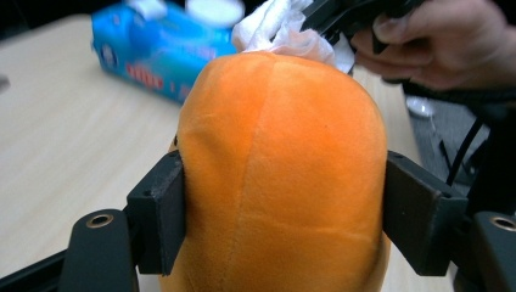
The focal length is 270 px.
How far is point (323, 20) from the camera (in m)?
0.128
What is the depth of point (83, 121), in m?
0.287
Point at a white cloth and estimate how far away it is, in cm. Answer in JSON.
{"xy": [273, 23], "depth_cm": 11.1}
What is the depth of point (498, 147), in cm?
34.0
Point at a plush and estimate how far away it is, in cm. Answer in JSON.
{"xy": [281, 141], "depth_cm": 7.2}
